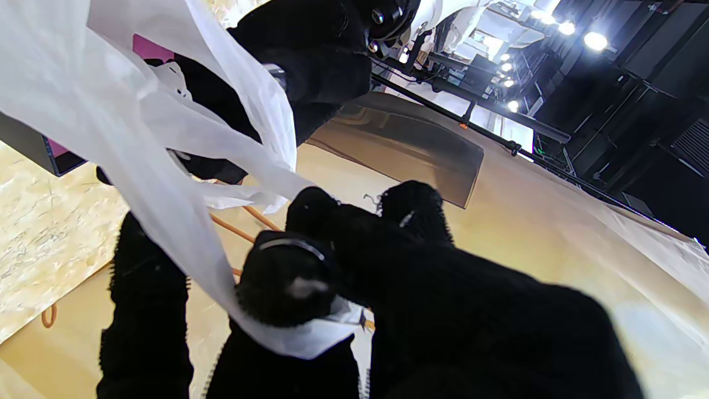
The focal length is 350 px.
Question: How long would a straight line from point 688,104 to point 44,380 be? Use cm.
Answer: 335 centimetres.

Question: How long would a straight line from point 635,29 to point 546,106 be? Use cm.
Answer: 75 centimetres.

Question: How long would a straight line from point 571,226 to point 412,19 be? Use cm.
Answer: 70 centimetres.

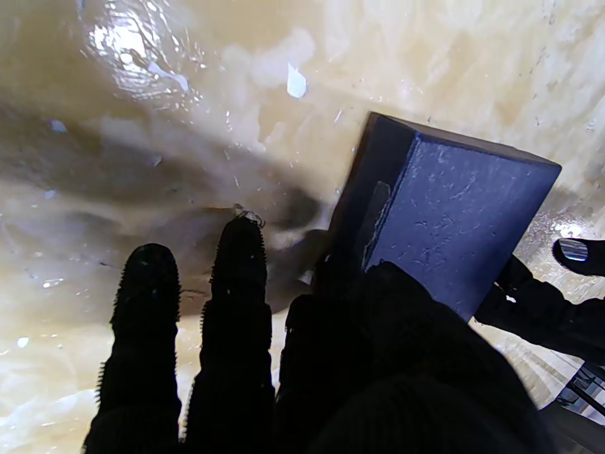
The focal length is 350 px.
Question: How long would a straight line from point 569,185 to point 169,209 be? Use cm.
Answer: 32 centimetres.

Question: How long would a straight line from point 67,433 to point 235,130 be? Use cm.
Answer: 16 centimetres.

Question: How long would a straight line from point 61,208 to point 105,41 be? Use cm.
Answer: 5 centimetres.

